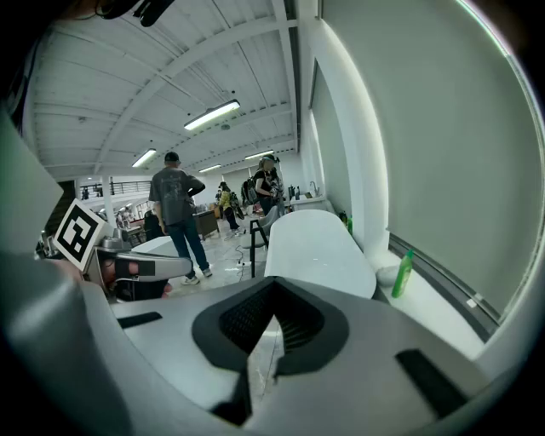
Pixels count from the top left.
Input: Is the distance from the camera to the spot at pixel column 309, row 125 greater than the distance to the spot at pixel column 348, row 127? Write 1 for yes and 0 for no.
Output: 1
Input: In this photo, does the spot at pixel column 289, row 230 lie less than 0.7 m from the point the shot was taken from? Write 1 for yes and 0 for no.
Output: 0
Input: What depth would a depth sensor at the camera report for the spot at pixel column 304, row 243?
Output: Around 1.35 m.
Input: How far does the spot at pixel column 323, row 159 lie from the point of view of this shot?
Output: About 1.98 m.
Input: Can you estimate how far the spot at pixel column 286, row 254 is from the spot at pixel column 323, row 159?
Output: Around 1.66 m, point to point.
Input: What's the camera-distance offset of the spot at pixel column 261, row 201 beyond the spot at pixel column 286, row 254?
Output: Depth difference is 0.60 m.
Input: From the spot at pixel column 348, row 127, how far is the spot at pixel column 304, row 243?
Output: 1.12 m or so.
